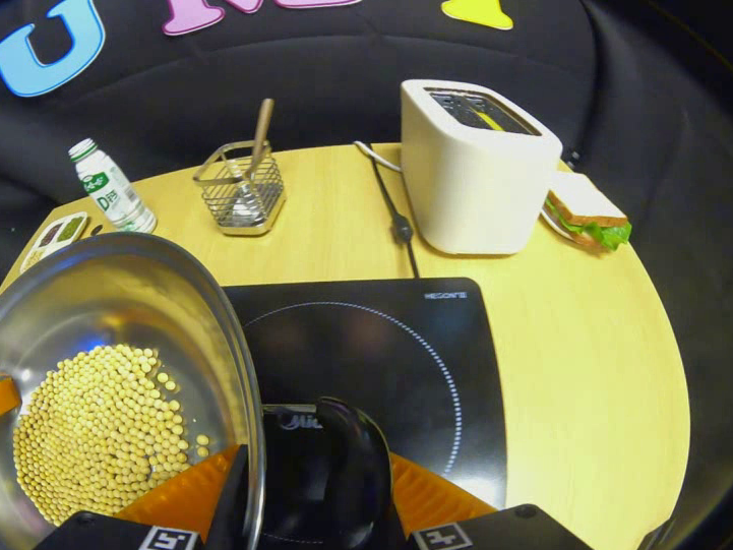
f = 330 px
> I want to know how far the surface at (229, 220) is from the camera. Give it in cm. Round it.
About 38 centimetres from the camera.
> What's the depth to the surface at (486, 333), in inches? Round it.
9 inches.
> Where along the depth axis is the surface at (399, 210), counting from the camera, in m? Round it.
Roughly 0.42 metres.
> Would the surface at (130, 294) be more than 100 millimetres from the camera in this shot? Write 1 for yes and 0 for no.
1
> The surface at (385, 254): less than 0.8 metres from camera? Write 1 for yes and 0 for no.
1
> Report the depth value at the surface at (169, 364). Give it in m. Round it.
Its depth is about 0.16 metres.
